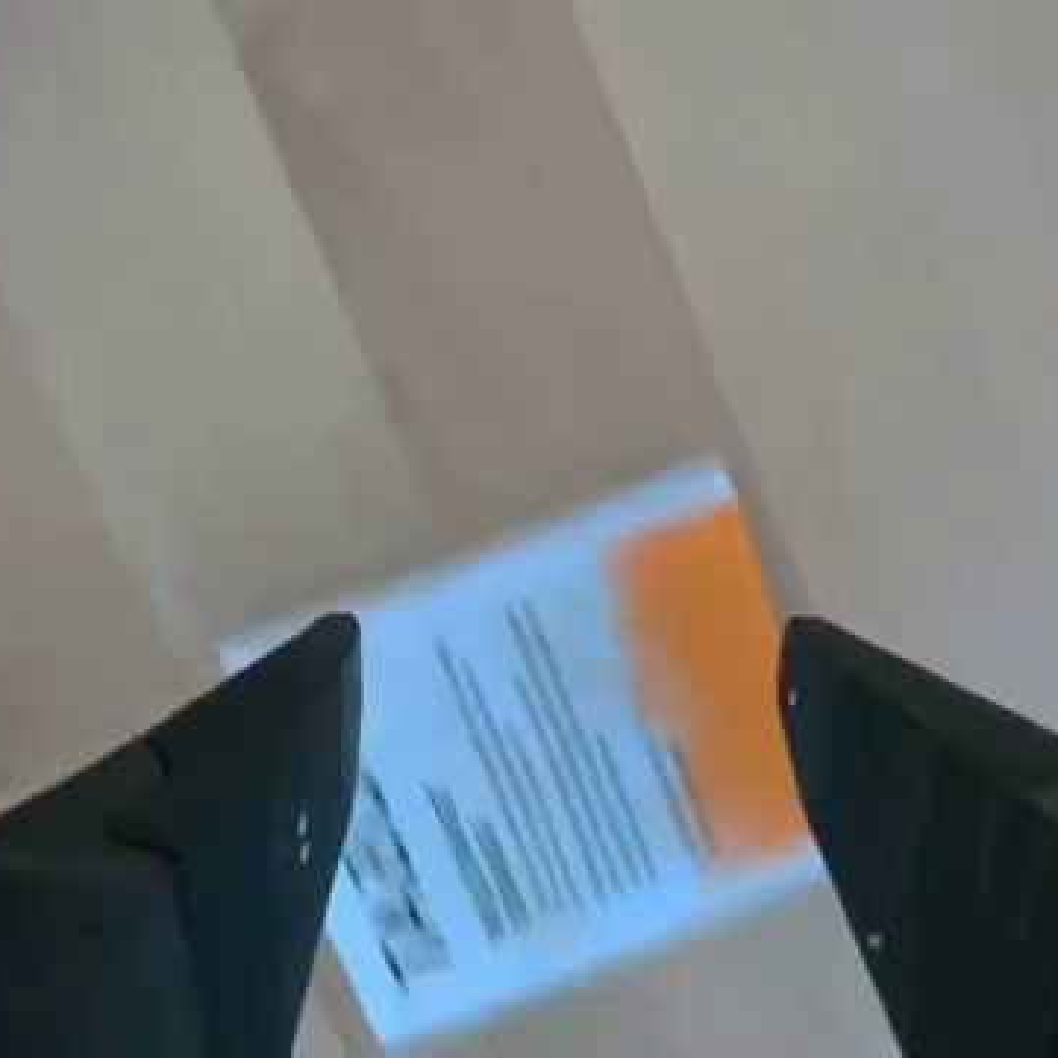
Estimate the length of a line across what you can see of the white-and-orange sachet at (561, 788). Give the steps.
Physical size ≈ 6.8 cm
Edge pixels: (473, 560), (628, 960)
Size in the image = √((628 − 473)² + (960 − 560)²) = 429 px
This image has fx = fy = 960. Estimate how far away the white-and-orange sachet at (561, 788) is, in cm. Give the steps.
Distance from the camera = focal length × physical size ÷ size in the image = 960 × 6.8 ÷ 429 = 15.2 cm
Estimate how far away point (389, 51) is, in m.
0.14
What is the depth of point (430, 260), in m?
0.14
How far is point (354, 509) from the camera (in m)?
0.14
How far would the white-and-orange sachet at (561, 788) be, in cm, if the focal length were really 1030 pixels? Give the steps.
Distance from the camera = focal length × physical size ÷ size in the image = 1030 × 6.8 ÷ 429 = 16.3 cm
